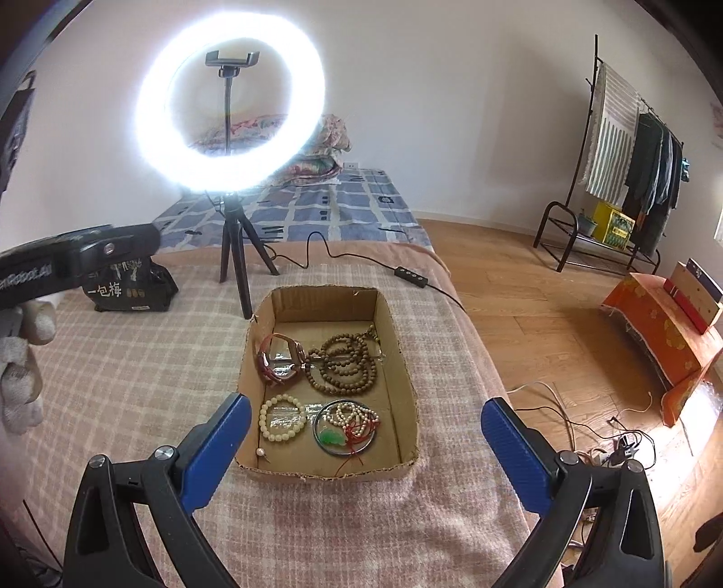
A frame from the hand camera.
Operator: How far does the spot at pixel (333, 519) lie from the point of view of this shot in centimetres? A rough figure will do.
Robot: 22
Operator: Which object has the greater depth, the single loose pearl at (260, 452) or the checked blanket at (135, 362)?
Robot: checked blanket
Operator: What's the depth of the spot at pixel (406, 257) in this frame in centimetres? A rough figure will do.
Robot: 61
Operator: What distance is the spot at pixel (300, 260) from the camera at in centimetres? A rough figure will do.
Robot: 57
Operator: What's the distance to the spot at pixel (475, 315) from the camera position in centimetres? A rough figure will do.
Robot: 101
